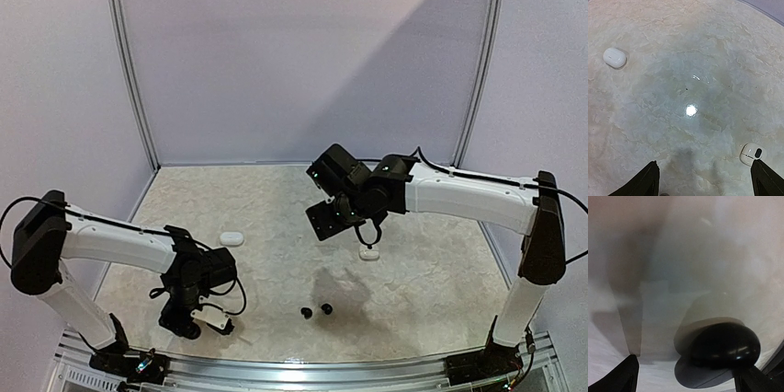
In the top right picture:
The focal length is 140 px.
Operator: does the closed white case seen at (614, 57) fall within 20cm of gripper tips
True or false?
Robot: false
